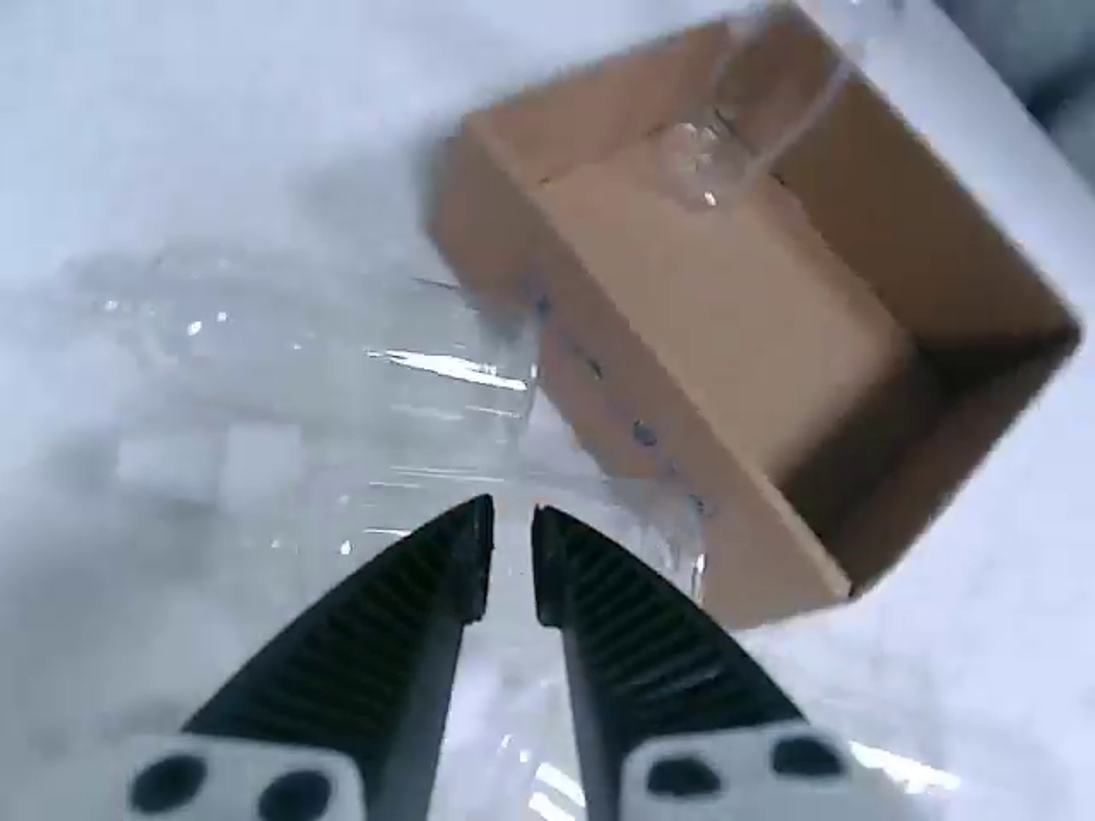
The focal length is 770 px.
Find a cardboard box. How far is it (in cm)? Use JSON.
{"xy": [958, 327], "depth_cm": 30.1}
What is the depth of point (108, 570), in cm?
19.4
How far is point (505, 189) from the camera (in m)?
0.219
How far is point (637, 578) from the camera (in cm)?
11.5
